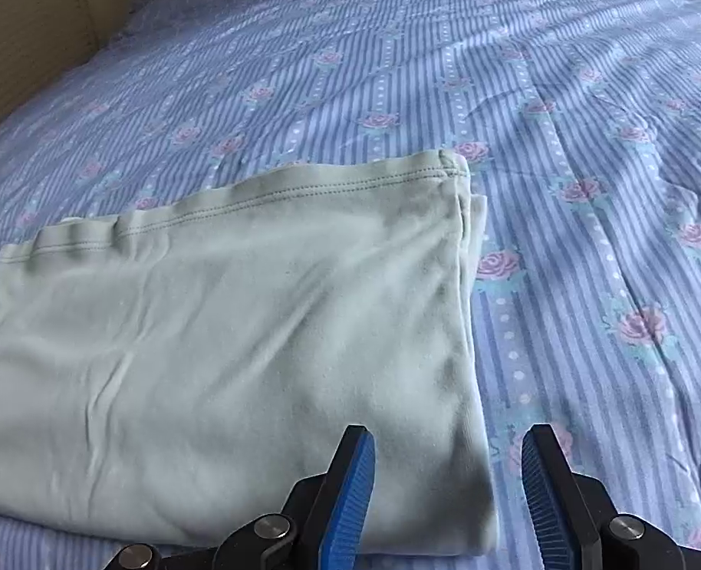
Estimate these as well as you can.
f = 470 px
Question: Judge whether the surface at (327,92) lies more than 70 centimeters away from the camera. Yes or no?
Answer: no

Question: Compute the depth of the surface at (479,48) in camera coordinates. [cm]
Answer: 35.6 centimeters

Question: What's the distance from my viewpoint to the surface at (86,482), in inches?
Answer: 6.5 inches

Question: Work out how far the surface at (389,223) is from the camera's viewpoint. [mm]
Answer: 214 millimeters

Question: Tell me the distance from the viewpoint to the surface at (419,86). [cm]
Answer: 32.0 centimeters

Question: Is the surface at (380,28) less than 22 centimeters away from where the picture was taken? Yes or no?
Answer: no

